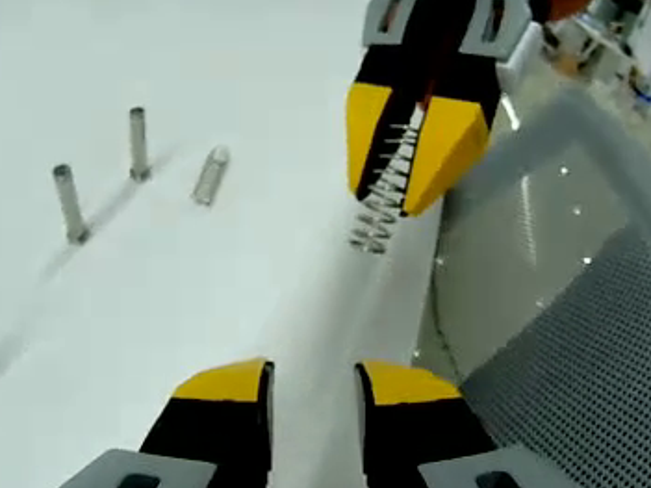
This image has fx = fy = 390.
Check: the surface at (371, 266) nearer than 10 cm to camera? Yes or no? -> No.
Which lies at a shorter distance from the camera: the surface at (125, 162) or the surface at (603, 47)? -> surface at (125, 162)
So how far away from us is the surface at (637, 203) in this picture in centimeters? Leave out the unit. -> 20.2
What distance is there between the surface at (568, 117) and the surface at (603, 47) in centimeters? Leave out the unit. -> 581.8
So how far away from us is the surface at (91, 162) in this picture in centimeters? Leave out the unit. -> 26.6
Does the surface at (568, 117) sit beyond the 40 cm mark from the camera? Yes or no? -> No.
